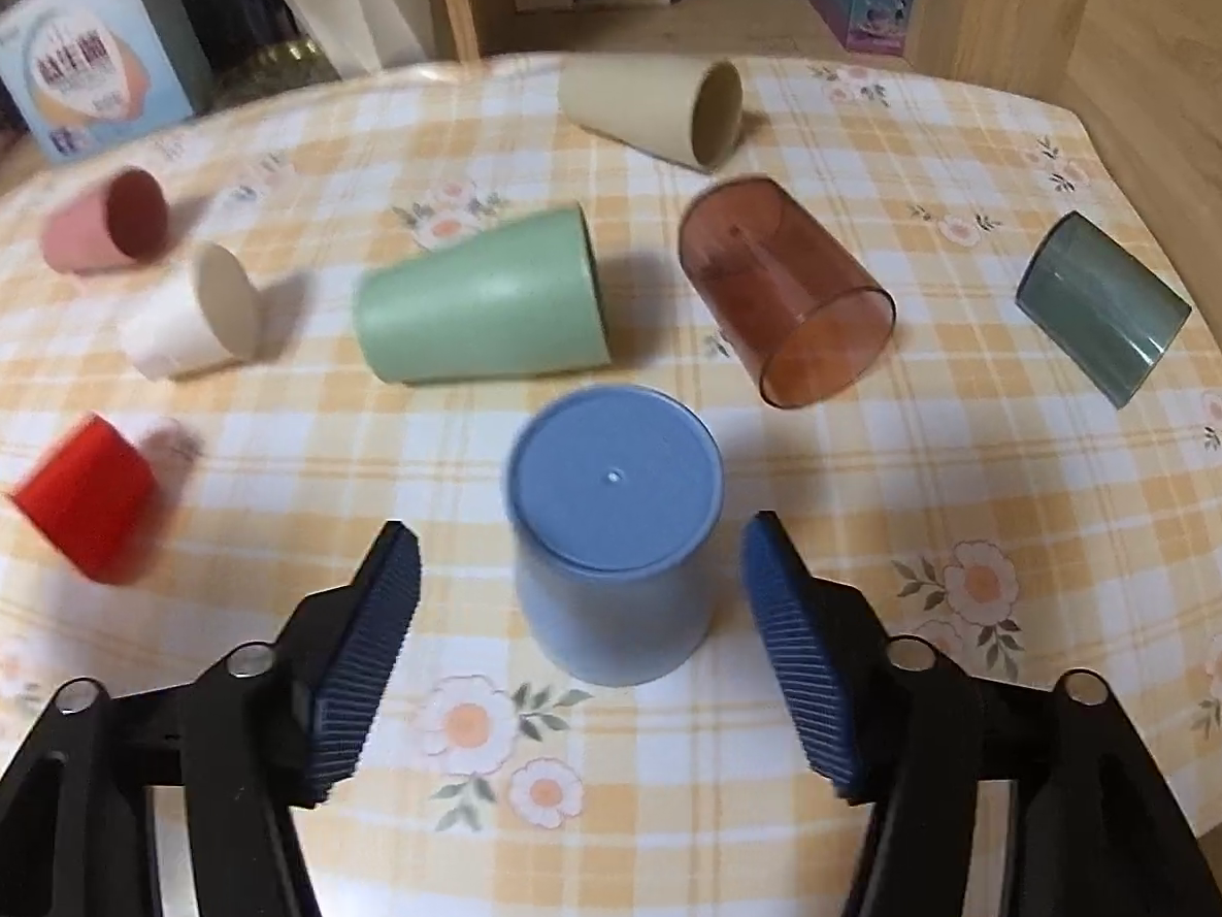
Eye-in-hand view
- width of the green cup at (508, 301) (cm): 5.9
- farther one between the green cup at (508, 301) and the brown cup at (112, 226): brown cup
